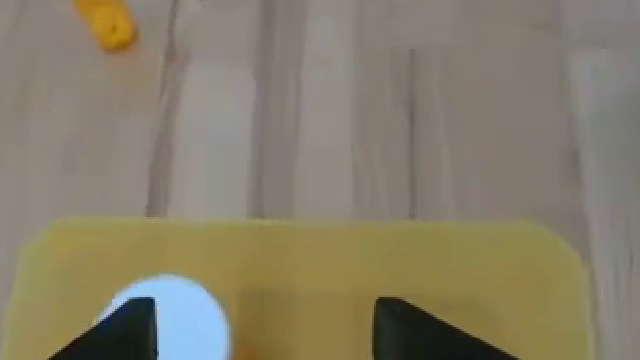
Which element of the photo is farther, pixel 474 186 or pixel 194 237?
pixel 474 186

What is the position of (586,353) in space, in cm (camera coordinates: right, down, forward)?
(7.2, 4.8, 18.6)

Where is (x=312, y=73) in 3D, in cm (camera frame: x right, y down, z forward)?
(-0.5, -5.0, 31.0)

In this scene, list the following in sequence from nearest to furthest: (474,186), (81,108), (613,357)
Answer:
(613,357), (474,186), (81,108)

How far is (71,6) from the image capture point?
13.22 inches

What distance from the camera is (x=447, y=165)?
0.288 meters

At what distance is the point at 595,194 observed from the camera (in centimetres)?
27.9

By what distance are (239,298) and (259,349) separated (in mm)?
23

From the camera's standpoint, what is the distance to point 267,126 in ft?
0.984

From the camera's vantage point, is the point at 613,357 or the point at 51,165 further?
the point at 51,165

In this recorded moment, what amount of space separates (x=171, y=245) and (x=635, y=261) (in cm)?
18.0

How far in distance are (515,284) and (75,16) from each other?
256 mm

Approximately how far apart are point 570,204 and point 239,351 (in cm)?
14.8

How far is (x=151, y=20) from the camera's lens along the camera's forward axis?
32.9 cm

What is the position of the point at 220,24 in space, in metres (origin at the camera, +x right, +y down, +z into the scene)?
(-0.052, -0.079, 0.324)

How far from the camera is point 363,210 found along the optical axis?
282mm

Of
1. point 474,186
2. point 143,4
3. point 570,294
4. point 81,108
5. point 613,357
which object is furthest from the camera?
point 143,4

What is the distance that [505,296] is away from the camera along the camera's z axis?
10.40 inches

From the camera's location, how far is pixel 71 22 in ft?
1.088

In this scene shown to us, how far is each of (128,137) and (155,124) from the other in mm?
15

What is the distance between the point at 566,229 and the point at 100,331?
0.228 meters

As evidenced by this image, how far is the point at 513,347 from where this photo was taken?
256 millimetres

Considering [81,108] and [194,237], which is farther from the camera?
[81,108]
